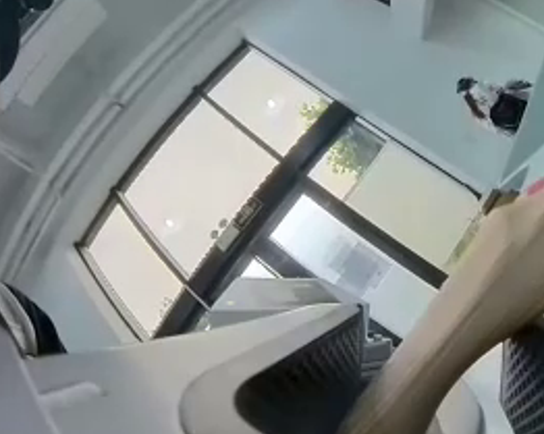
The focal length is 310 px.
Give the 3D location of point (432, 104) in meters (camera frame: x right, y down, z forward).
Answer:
(1.588, -1.164, 2.812)

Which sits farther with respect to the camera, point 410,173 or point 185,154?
point 185,154

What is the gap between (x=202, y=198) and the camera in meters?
3.899

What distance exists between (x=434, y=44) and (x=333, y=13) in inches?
54.27

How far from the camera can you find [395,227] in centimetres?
301.8

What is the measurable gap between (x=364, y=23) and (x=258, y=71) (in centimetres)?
148.0

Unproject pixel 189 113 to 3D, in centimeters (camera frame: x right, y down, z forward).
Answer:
(-110.5, -127.2, 421.3)

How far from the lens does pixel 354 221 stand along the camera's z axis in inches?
125.36

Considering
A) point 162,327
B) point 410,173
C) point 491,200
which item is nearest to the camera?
point 491,200

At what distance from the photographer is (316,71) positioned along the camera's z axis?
342.5 cm

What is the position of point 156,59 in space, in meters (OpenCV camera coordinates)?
(-1.520, -1.792, 3.818)

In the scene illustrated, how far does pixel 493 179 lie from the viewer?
2.457 m

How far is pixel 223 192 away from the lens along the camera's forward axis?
3.799 meters

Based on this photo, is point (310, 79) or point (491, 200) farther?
point (310, 79)

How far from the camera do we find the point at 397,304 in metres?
2.911

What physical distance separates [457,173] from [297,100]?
2.056 metres

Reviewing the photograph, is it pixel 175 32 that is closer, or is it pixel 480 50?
pixel 480 50

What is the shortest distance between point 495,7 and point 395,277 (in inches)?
140.48

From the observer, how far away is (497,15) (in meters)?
2.615

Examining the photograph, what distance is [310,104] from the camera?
3588mm

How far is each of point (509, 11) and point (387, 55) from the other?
5.818ft

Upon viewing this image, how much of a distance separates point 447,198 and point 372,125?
1.166 metres

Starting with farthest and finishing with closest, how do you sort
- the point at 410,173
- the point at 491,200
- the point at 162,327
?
the point at 162,327 → the point at 410,173 → the point at 491,200
